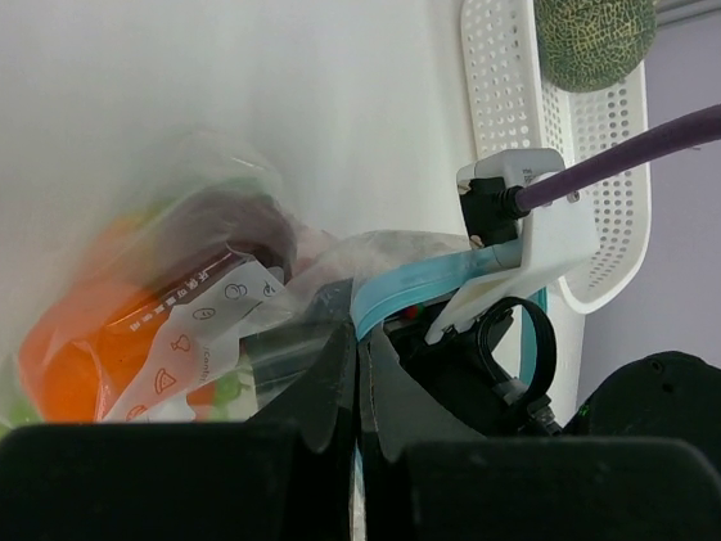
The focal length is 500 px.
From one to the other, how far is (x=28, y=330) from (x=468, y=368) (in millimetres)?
217

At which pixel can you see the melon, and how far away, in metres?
(595, 22), 0.457 metres

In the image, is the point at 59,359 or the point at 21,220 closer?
the point at 59,359

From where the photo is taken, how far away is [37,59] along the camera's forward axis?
247mm

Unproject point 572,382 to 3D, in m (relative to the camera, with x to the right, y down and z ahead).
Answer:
(0.284, 0.150, 0.672)

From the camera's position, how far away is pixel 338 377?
0.101 metres

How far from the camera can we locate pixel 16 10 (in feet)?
0.785

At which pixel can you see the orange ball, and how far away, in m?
(72, 363), 0.219 m

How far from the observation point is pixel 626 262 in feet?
1.889

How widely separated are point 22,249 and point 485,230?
0.224 metres

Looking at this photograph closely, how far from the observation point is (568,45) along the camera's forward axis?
1.561 feet

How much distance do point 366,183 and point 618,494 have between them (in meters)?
0.377

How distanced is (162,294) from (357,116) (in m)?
0.221

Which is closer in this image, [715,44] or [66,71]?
[66,71]

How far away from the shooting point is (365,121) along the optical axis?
15.58 inches

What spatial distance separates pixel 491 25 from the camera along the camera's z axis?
43.1 cm

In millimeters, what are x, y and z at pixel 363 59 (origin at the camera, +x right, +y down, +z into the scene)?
(2, -164, 390)

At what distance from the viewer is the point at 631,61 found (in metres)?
0.480

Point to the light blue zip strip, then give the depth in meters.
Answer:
(413, 285), 0.165 meters

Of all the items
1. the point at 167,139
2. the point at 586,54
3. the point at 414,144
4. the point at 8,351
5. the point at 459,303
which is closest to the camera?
the point at 459,303
